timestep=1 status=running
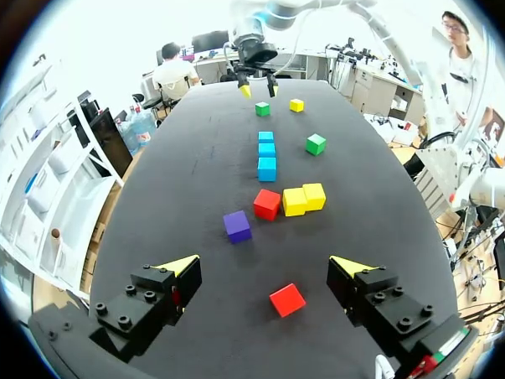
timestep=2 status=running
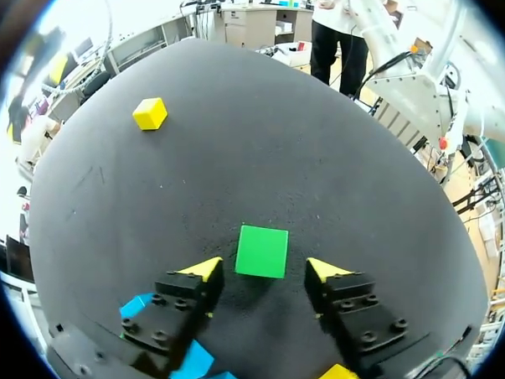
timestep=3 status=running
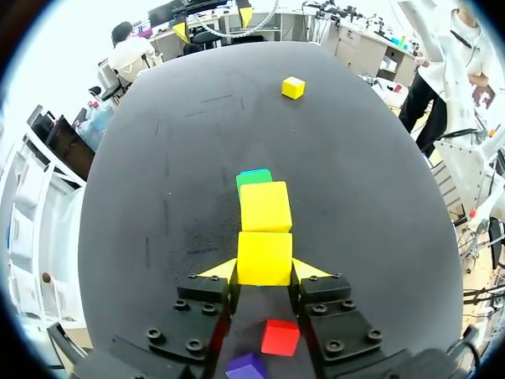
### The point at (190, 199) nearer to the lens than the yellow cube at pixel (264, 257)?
no

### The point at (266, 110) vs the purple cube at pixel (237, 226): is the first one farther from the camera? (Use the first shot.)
yes

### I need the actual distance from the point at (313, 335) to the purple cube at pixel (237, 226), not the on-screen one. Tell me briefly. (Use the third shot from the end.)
Just about 17.4 cm.

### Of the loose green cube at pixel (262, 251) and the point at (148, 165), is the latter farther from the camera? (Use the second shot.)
yes

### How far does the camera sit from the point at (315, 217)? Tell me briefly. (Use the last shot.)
Roughly 19.3 cm.

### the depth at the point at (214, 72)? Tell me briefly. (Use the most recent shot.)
Roughly 36.2 cm.

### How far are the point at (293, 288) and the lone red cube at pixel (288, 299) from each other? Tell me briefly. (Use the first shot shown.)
About 1.4 cm apart.

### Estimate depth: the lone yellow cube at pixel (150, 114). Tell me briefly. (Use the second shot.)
I'd estimate 17.1 cm.

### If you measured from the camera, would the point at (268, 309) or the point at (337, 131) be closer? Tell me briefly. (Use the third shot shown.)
It looks like the point at (268, 309) is nearer.

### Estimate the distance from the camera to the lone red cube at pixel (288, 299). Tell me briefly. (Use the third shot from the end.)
Looks like 16.1 cm.

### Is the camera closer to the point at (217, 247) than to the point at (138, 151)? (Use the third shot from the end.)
yes

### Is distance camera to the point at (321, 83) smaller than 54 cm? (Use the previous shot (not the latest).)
yes

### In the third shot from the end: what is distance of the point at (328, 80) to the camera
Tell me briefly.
About 229.9 cm from the camera.

